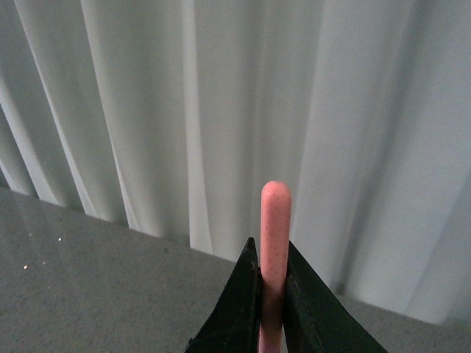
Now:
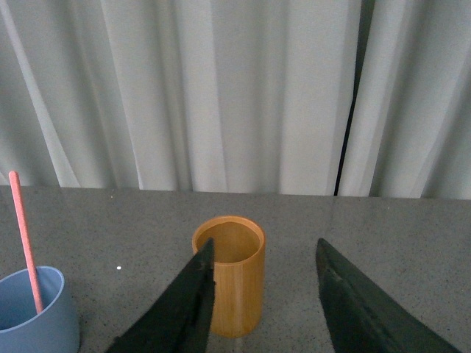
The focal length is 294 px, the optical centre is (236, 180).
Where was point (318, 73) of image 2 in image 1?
out of view
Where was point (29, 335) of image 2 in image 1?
out of view
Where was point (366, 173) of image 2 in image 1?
out of view
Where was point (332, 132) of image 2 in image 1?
out of view
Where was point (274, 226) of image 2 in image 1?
out of view
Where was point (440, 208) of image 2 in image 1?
out of view
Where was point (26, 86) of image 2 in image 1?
[184, 143]
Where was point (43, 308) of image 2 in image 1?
out of view
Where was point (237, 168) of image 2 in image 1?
[433, 293]
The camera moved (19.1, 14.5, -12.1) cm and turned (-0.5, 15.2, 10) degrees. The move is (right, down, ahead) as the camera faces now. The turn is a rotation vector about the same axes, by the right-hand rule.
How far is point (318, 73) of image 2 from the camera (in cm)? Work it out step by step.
Same point in image 1: out of view, so can't triangulate
Depth by eye: about 50.1 cm
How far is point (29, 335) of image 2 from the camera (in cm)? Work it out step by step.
Same point in image 1: out of view, so can't triangulate
Depth by eye: about 26.3 cm
